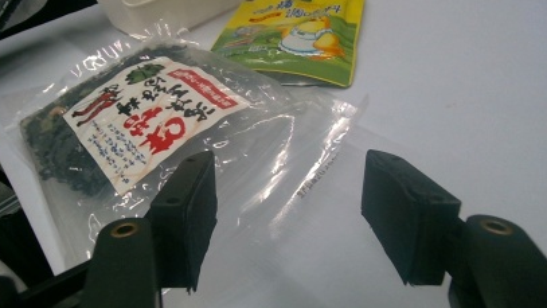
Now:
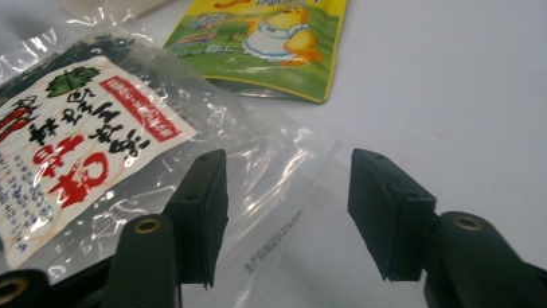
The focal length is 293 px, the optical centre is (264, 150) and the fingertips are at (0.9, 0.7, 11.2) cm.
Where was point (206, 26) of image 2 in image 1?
[245, 34]
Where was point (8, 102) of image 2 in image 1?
[96, 90]
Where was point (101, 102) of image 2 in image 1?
[172, 85]
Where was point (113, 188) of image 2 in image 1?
[190, 140]
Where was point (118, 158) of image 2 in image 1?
[192, 120]
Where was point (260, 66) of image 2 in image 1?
[294, 60]
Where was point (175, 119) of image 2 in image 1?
[232, 94]
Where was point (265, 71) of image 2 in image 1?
[299, 64]
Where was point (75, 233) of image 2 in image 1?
[164, 171]
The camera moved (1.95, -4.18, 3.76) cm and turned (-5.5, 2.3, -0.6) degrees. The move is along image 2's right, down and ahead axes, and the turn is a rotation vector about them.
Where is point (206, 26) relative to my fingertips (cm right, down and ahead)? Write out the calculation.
Match in image 1: (245, 34)
Lens distortion: small
Corrected for the turn = (245, 34) rotated by (5.5, -2.3, 0.6) degrees = (233, -1)
Shift in x = 233 − 206 = 27 px
Pixels from centre = 233 − 264 = -31 px
Depth = (focal length × move right − pixels from centre × move ahead) / shift = (293 × 1.95 − (-31) × 3.76) / 27 = (571.35 − (-116.56)) / 27 = 687.91 / 27 = 25.5 cm
Right of the camera = (x − centre x) × depth / focal length = (206 − 264) × 25.5 / 293 = -5.0 cm
Down from the camera = (y − centre y) × depth / focal length = (26 − 150) × 25.5 / 293 = -10.8 cm
From the fingertips = (right, down, depth) − fingertips = (-5.0, -10.8, 25.5) − (0.9, 0.7, 11.2) = (-5.9, -11.5, 14.3) cm
Is that point where the fingertips would close? no
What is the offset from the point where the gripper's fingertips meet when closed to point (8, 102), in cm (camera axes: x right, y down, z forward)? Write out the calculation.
Match in image 1: (96, 90)
Lens distortion: small
Corrected for the turn = (96, 90) rotated by (5.5, -2.3, 0.6) degrees = (76, 56)
Shift in x = 76 − 8 = 68 px
Pixels from centre = 76 − 264 = -188 px
Depth = (focal length × move right − pixels from centre × move ahead) / shift = (293 × 1.95 − (-188) × 3.76) / 68 = (571.35 − (-706.88)) / 68 = 1278.23 / 68 = 18.8 cm
Right of the camera ≈ -16.6 cm
Down from the camera ≈ -3.1 cm
From the fingertips = (right, down, depth) − fingertips = (-16.6, -3.1, 18.8) − (0.9, 0.7, 11.2) = (-17.5, -3.8, 7.6) cm
Is that point where the fingertips would close? no
